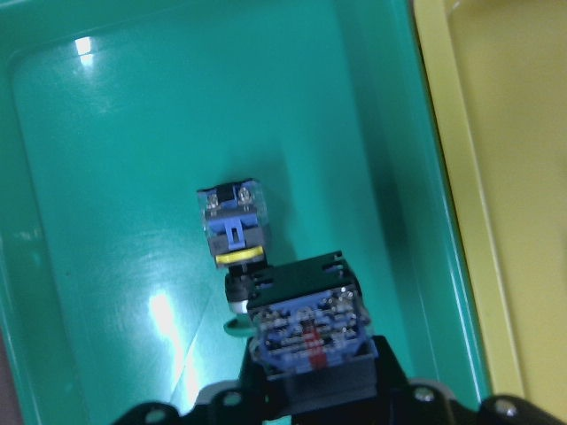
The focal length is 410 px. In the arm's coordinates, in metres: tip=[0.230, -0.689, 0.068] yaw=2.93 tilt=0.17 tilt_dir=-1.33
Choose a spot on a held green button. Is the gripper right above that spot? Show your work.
Held green button: at (237, 327)
Spot straight below the gripper: (315, 360)
Gap right in the image ≈ -0.043 m
Gap up in the image ≈ -0.003 m
Image right, in the arm's axes = (cos(yaw), sin(yaw)) = (cos(2.93), sin(2.93)) = (-0.978, 0.210)
Image up, in the arm's axes = (-sin(yaw), cos(yaw)) = (-0.210, -0.978)
Move = gap right × image right + gap up × image up = -0.043 × (-0.978, 0.210) + (-0.003) × (-0.210, -0.978) = (0.043, -0.006) m
Target = tip + move = (0.230, -0.689) + (0.043, -0.006) = (0.273, -0.695) m
Length of the move = √(0.043² + (-0.006)²) = 0.043 m
Lined up (within 0.02 m)? 0.043 ≥ 0.02, so no
